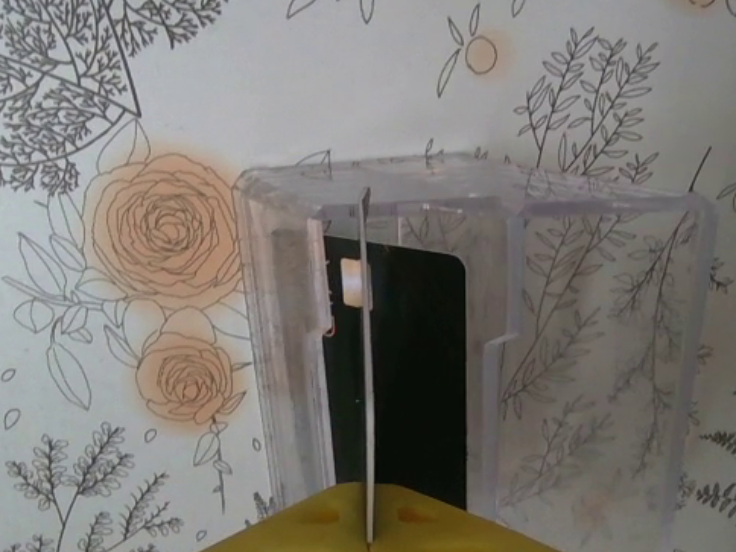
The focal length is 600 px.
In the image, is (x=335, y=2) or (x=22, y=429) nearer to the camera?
(x=335, y=2)

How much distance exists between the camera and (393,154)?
15.1cm

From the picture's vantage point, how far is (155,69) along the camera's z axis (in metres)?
0.138

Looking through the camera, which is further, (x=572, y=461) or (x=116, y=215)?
(x=572, y=461)

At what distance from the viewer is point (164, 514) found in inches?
6.85

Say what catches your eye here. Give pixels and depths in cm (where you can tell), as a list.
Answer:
- credit card (417, 365): 10.7 cm
- clear box (599, 320)

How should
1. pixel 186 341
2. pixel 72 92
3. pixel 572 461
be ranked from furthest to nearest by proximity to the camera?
pixel 572 461
pixel 186 341
pixel 72 92

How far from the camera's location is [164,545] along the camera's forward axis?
17.7 centimetres

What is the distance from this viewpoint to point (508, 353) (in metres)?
0.173

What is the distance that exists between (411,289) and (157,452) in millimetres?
105

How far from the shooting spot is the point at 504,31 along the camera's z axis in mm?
146

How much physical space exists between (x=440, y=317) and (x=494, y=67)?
7.7 centimetres

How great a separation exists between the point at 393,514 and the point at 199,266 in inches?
3.70

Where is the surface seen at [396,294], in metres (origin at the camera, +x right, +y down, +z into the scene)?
(0.005, 0.003, 0.104)

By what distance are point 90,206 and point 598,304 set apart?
0.140m

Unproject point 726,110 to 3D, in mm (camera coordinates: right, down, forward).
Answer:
(95, -44, 159)

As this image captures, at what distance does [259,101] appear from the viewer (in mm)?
143

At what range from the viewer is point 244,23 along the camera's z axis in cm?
13.7
